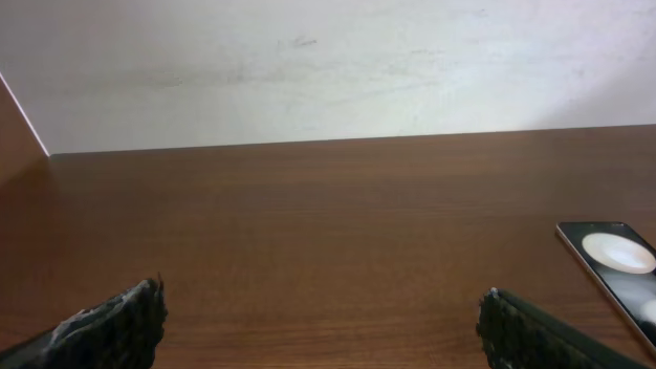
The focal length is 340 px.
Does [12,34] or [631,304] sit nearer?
[631,304]

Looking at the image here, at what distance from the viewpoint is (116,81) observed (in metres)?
0.57

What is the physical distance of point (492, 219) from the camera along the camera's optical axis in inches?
15.63

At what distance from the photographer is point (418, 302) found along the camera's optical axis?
0.993ft

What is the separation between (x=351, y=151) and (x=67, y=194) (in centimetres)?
44.6

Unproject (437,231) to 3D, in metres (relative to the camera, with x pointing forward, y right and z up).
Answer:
(0.386, 0.124, -0.053)

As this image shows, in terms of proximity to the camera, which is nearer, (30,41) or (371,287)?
(371,287)

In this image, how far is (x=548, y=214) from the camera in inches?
15.75

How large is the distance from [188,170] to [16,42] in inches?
13.33

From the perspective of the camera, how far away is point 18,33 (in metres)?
0.53

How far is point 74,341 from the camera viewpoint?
6.4 cm

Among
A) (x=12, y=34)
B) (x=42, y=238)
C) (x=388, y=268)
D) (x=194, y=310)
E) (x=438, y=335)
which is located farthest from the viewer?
(x=12, y=34)

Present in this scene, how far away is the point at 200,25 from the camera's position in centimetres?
52.6

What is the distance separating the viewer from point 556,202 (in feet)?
1.37

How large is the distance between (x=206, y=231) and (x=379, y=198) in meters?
0.22

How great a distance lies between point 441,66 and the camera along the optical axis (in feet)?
1.82

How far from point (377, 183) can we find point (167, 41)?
0.40 meters

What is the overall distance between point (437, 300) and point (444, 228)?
0.11 metres

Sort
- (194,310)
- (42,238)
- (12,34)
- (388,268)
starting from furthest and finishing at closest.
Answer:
(12,34)
(42,238)
(388,268)
(194,310)

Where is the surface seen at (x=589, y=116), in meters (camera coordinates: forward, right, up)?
(0.593, 0.461, 0.119)

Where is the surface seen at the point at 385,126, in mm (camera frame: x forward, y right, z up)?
(608, 102, 104)

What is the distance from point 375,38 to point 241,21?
0.689 ft

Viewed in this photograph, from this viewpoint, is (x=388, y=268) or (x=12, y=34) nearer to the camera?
(x=388, y=268)
